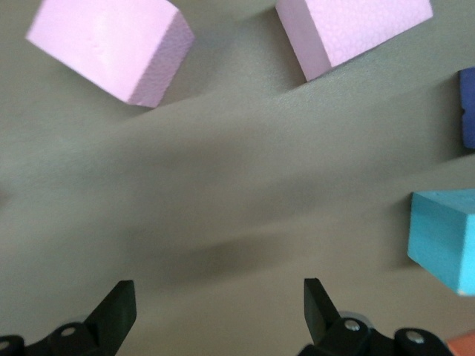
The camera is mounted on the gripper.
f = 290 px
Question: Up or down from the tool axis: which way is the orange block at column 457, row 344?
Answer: For pointing at the orange block at column 457, row 344, the required vertical shift in gripper coordinates is down.

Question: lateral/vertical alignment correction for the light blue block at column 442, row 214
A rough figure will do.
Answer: 157 millimeters right and 30 millimeters up to line up with the light blue block at column 442, row 214.

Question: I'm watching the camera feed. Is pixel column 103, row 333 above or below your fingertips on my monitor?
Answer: Pixel column 103, row 333 appears below the fingertips in the photo.

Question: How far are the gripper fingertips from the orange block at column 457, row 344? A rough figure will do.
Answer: approx 252 millimeters

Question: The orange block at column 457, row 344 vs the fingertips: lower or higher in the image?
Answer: In the image, the orange block at column 457, row 344 appears lower than the fingertips.

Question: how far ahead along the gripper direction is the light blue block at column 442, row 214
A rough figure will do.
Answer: 42 millimeters or so.

